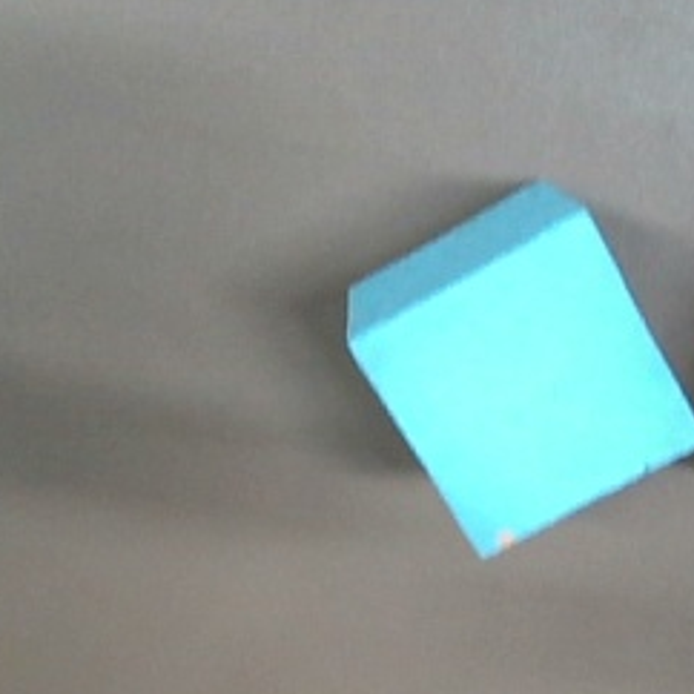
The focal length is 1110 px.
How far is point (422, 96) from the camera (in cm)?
28.0
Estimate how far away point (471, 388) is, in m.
0.246
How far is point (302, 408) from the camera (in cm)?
30.7
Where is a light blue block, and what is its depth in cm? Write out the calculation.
Pixel: (503, 342)
Edges: (402, 429), (635, 305)
Size in pixels = √((635 − 402)² + (429 − 305)²) = 264 px
True size ≈ 5.8 cm
Depth = focal length × true size / size in pixels = 1110 × 5.8 / 264 = 24.4 cm
